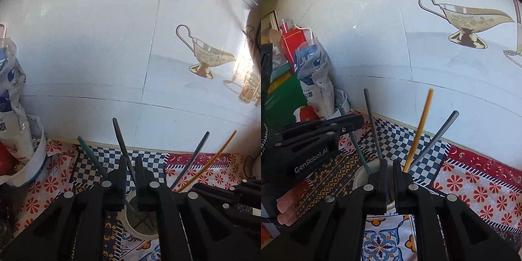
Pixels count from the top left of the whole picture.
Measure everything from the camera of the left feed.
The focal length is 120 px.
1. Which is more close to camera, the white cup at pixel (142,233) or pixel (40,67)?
the white cup at pixel (142,233)
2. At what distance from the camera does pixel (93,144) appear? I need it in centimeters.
30.8cm
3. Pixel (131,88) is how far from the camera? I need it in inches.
8.2in
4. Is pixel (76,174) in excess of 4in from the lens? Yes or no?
yes
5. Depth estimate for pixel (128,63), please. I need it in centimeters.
17.9cm
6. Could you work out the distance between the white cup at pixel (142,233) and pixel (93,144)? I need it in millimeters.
236mm
